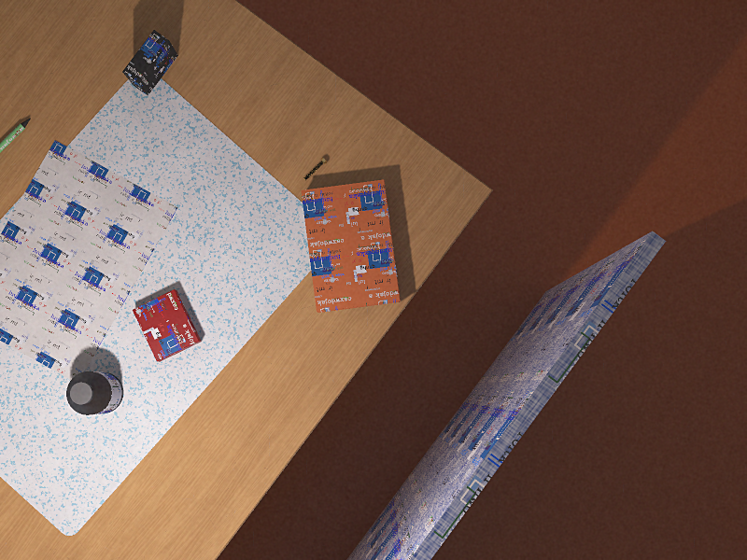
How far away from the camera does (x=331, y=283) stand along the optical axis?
196.7cm

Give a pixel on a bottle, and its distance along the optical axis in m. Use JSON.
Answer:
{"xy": [94, 393], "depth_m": 1.858}

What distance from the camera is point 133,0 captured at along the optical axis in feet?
6.672

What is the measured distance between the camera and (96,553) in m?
1.969

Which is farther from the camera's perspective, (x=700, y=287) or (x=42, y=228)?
(x=700, y=287)

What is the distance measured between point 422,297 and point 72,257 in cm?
84.5

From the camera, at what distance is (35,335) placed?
1.993m

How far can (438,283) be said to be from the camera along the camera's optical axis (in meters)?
2.651

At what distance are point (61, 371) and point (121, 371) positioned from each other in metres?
0.089

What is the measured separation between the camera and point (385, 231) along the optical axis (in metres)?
1.973

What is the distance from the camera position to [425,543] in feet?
5.232

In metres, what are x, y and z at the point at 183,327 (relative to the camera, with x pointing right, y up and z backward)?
(-0.275, -0.068, -1.965)

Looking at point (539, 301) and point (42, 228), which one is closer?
point (42, 228)

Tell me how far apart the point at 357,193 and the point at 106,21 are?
460mm

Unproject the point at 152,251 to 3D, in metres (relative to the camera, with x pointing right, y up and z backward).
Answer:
(-0.326, 0.042, -2.003)

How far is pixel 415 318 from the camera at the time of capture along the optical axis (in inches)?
104.17

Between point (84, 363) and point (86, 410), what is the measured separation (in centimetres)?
13.5
